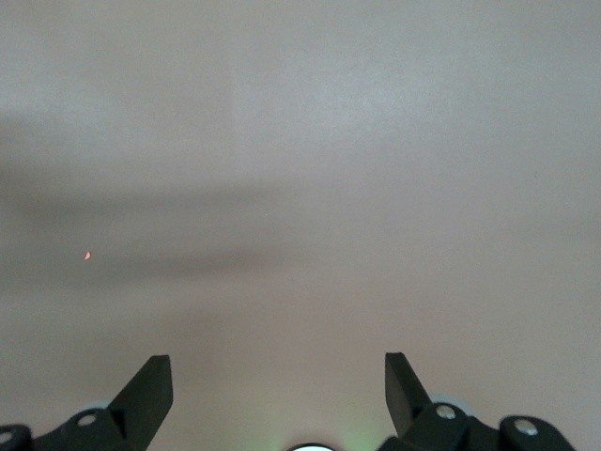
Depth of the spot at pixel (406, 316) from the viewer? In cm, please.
63.3 centimetres, roughly.
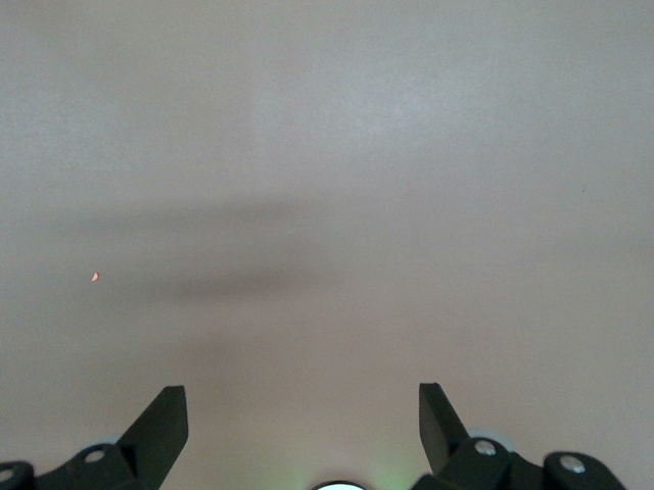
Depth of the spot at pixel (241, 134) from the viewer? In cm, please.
54.9 centimetres, roughly.
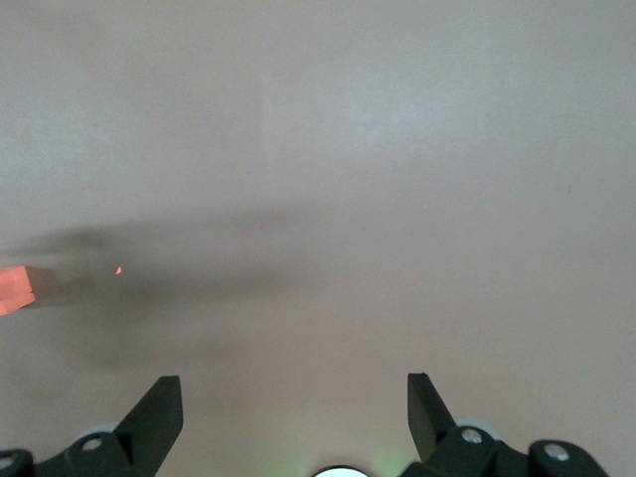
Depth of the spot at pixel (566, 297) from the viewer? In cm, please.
63.8 centimetres, roughly.
